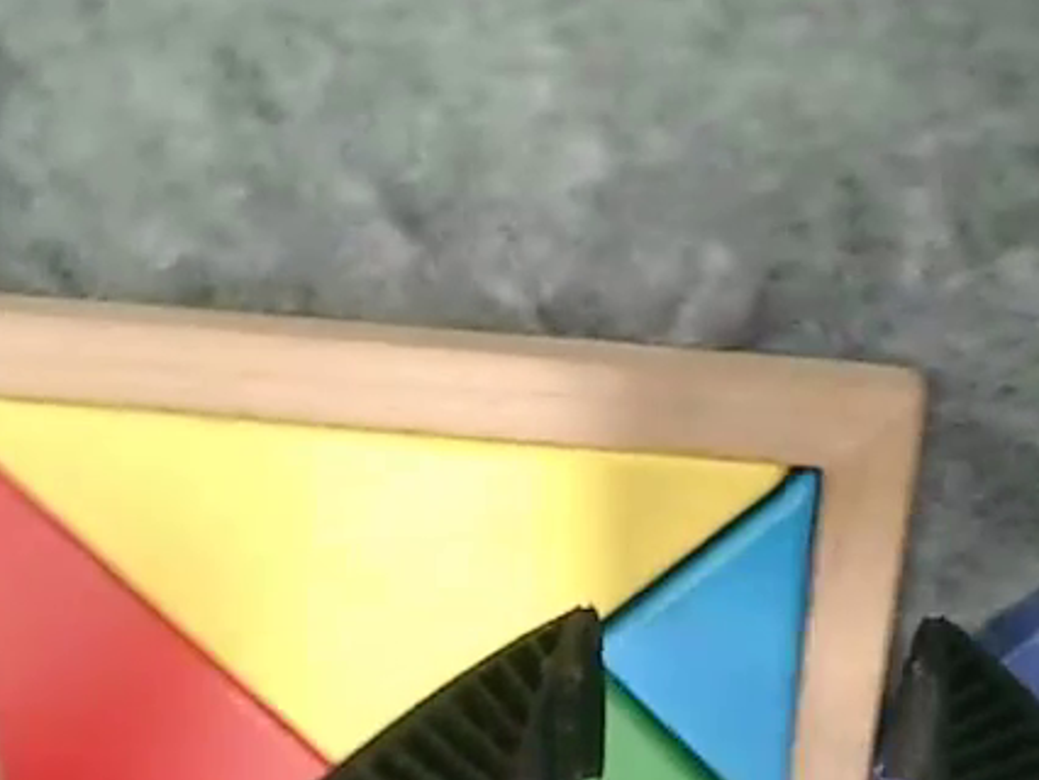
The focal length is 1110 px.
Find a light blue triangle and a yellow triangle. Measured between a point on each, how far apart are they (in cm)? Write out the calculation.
Light blue triangle: at (730, 634), depth ≈ 13.2 cm
Yellow triangle: at (354, 552), depth ≈ 13.3 cm
Offset in the image plane ≈ 4.6 cm
Depth offset = 13.3 − 13.2 = 0.1 cm
Straight-line distance = √(offset in the image plane² + depth offset²) = √(4.6² + 0.1²) = 4.6 cm
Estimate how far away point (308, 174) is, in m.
0.129
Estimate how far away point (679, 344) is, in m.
0.131
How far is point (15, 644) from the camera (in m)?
0.141
